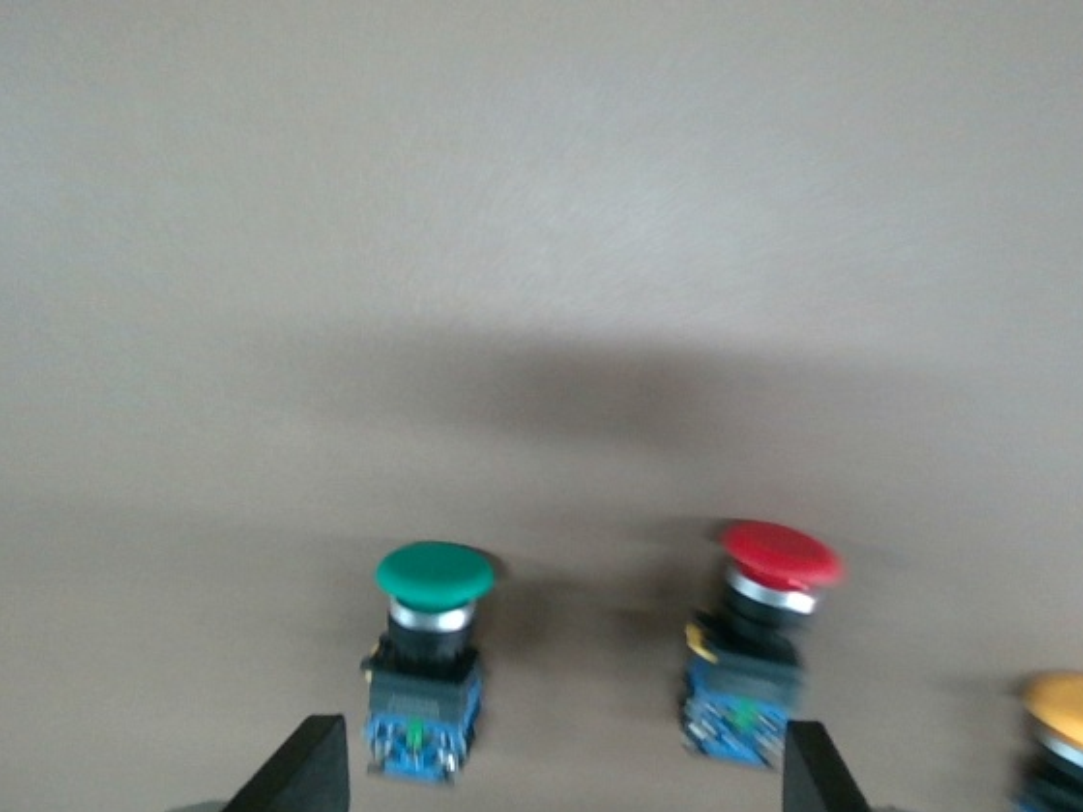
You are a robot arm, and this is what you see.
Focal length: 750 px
Hey, how wide's the green-capped button? Report lengths in cm. Number only. 3.9
How far is the green-capped button from where the picture was taken? Report lengths in cm. Number only. 25.0
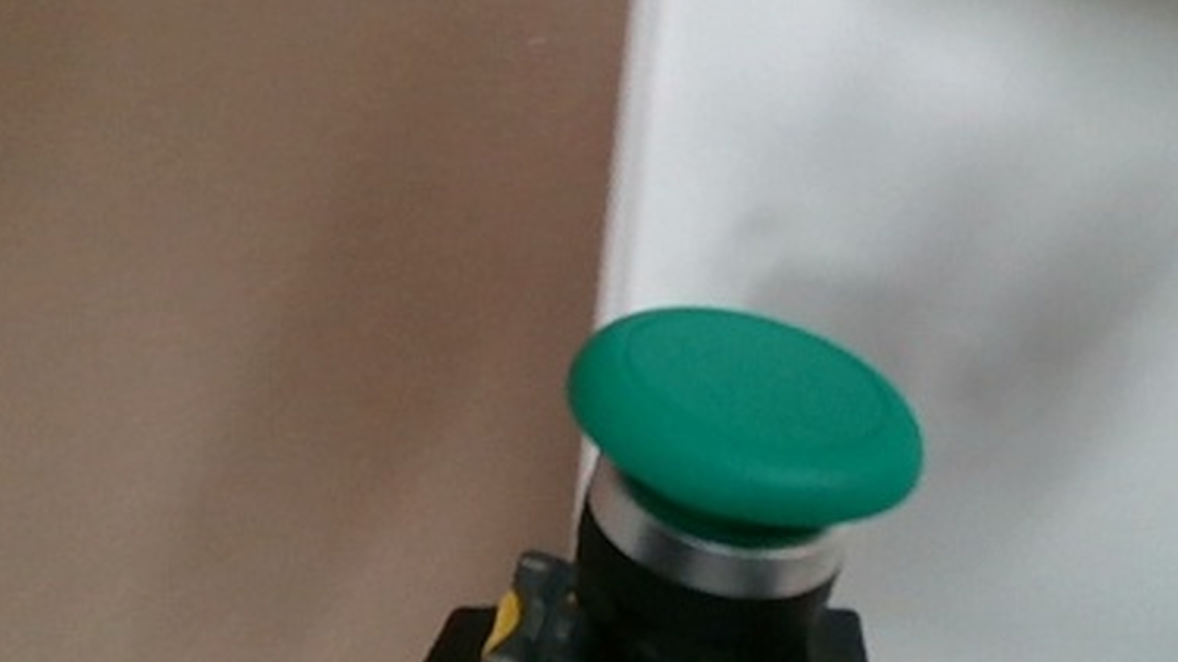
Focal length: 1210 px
Hey, how wide's the small green-capped push button? Report lengths in cm. Number only. 3.6
How far is the small green-capped push button from where the picture was taken? Report lengths in cm. Number only. 12.7
